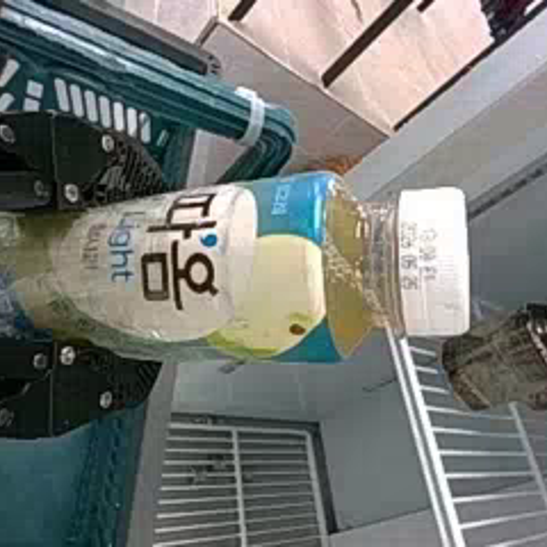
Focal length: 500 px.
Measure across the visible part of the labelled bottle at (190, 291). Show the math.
Real size ≈ 4.8 cm
Edge pixels: (190, 190), (190, 358)
Apparent size = 358 − 190 = 168 px
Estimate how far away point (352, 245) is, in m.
0.128
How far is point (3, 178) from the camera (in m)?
0.117
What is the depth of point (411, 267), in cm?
12.3
